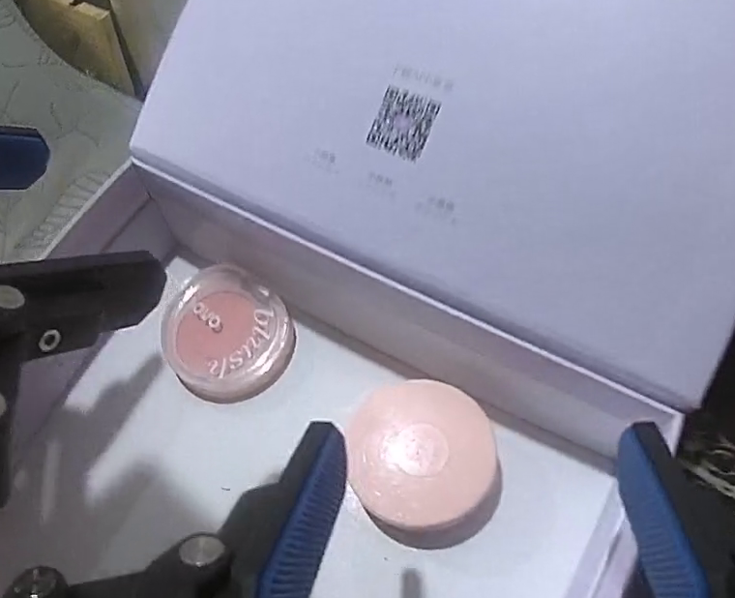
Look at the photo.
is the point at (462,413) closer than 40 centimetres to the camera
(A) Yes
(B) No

A

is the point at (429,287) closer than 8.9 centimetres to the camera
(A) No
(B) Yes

A

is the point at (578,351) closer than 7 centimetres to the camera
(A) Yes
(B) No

B

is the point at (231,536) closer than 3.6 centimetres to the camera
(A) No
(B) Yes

A

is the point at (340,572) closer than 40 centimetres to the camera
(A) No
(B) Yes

B

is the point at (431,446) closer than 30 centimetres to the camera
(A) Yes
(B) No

A

